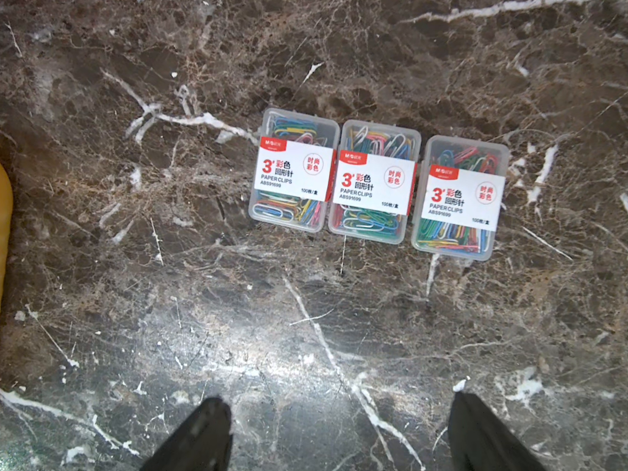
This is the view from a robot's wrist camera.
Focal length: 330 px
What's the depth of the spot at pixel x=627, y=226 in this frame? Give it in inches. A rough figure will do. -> 8 in
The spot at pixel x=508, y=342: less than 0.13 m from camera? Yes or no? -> no
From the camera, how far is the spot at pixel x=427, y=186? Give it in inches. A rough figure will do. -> 8 in
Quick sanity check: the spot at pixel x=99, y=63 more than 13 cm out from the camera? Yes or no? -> yes
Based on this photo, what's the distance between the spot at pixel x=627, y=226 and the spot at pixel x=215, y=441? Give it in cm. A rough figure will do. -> 27 cm
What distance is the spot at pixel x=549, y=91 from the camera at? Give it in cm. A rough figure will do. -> 21 cm
